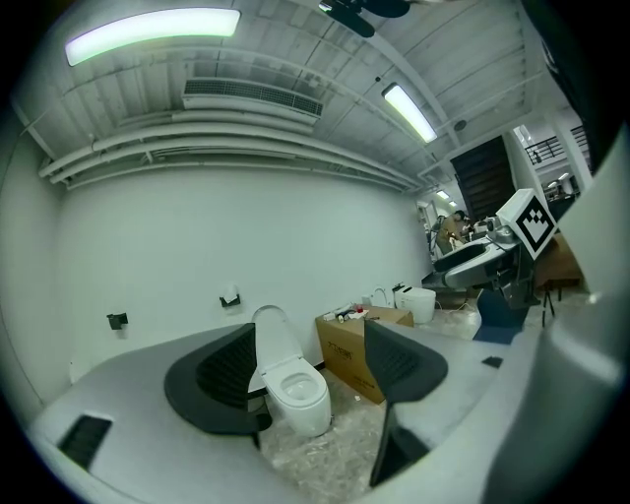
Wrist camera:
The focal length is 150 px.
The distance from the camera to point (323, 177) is 2.1 m.
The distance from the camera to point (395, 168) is 2.4 m.
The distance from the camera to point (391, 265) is 2.5 m.
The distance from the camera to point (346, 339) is 1.2 m.
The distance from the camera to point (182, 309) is 1.0 m.
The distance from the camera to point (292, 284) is 1.6 m.
